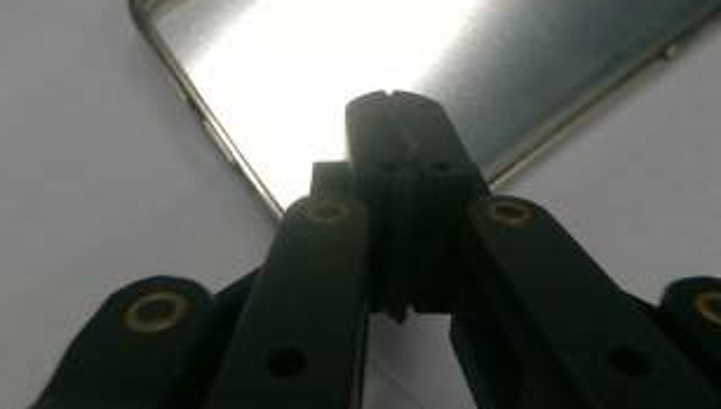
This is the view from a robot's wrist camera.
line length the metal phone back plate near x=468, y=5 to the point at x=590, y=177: 51 mm.
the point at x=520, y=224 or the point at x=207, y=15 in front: The point at x=520, y=224.
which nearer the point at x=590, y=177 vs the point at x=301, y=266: The point at x=301, y=266.
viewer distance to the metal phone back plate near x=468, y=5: 123 mm.
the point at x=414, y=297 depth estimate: 84 mm.
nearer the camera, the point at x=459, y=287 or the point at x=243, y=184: The point at x=459, y=287.
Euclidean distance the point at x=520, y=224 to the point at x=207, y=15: 85 mm.
